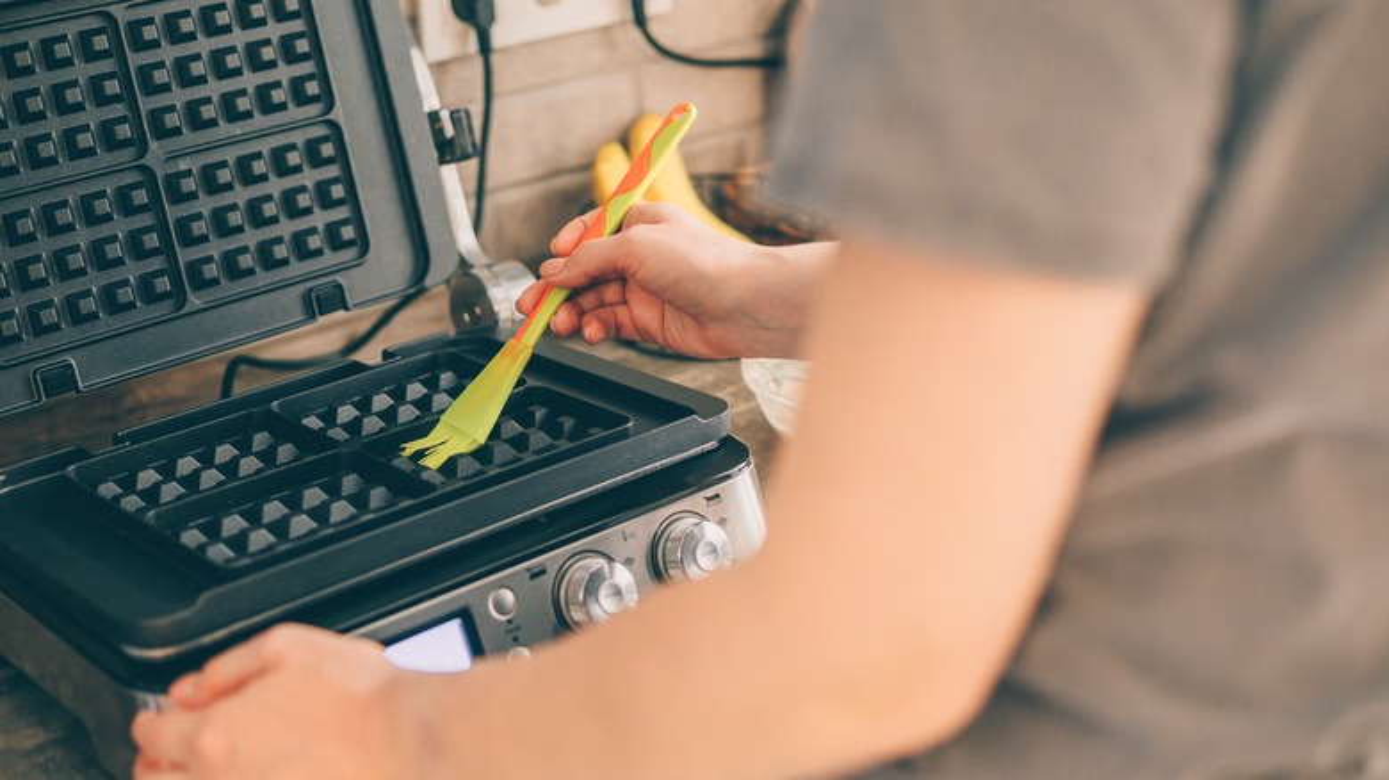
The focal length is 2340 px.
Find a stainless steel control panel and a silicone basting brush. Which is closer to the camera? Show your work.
Stainless steel control panel: pixel (592, 572), depth ≈ 98.6 cm
Silicone basting brush: pixel (522, 342), depth ≈ 111.1 cm
Depths: 98.6 < 111.1
Closer: stainless steel control panel
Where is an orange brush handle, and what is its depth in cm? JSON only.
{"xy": [617, 209], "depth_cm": 114.7}
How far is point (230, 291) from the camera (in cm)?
117.9
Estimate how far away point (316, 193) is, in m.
1.20
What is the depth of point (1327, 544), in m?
0.77
